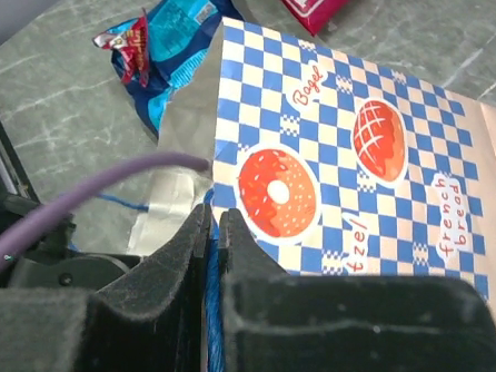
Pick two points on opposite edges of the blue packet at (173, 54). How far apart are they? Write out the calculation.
Physical span ≈ 16.3 cm
Edges: (126, 85), (238, 13)
Span in pixels = √((238 - 126)² + (85 - 13)²) = 133 px
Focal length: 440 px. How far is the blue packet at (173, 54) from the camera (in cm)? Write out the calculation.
Depth = focal length × physical span / span in pixels = 440 × 16.3 / 133 = 53.9 cm
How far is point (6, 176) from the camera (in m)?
0.59
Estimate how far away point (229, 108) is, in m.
0.22
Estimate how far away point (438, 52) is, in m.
0.50
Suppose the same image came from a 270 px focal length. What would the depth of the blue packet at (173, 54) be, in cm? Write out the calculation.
Depth = focal length × physical span / span in pixels = 270 × 16.3 / 133 = 33.1 cm
